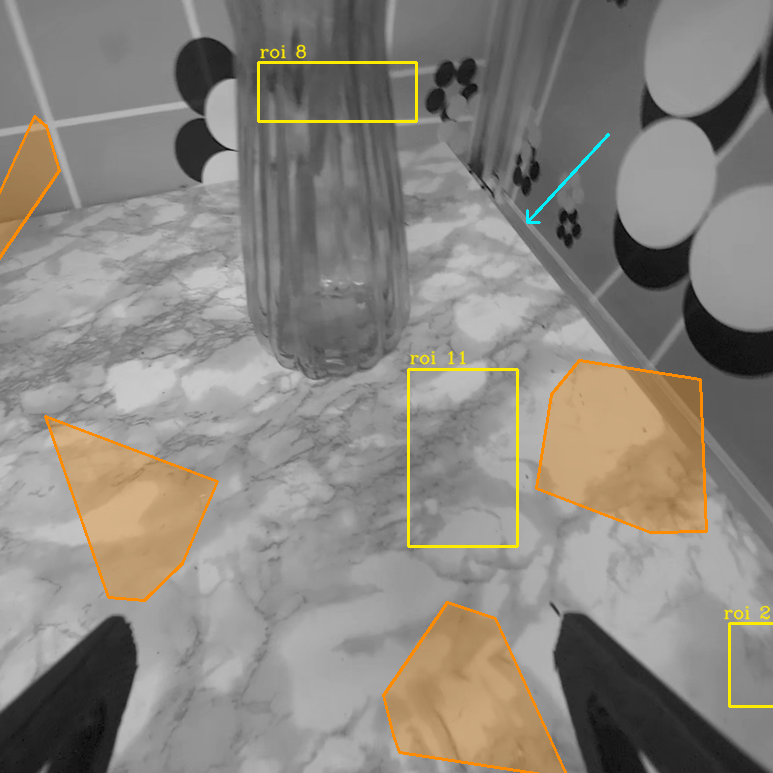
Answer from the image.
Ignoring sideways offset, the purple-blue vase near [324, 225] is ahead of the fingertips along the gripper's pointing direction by 7.1 inches.
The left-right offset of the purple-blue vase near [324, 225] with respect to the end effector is 0.3 inches left.
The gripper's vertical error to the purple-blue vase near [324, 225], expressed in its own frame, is 2.2 inches up.
